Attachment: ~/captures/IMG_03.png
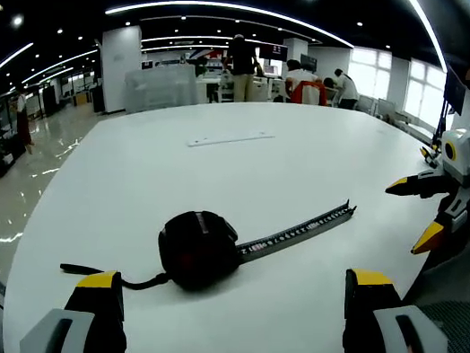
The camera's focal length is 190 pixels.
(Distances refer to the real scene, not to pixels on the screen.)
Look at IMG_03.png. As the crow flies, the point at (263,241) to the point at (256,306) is 9.6 centimeters.
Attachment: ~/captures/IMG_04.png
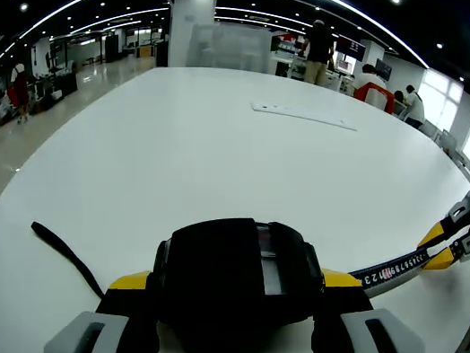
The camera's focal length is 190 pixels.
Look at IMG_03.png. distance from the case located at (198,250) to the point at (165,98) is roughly 110.2 centimeters
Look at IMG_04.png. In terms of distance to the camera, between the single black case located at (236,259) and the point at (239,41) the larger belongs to the point at (239,41).
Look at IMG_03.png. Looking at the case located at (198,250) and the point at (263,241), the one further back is the point at (263,241).
